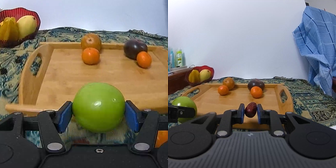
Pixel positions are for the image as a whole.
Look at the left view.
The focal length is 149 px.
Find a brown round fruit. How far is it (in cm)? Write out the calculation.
Location: (91, 42)
Edge pixels: (81, 40), (101, 43)
Apparent span = sqrt((101 - 81)^2 + (43 - 40)^2) = 20 px
Actual span: about 5.3 cm
Distance from the camera = focal length * actual span / apparent span = 149 * 5.3 / 20 = 39.5 cm
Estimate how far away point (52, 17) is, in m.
0.705
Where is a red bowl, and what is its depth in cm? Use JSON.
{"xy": [0, 40], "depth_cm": 43.3}
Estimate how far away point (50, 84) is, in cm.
27.6
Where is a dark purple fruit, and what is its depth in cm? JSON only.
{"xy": [135, 49], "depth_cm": 37.1}
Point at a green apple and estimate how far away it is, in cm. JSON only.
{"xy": [98, 107], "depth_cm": 12.8}
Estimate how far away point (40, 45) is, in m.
0.398
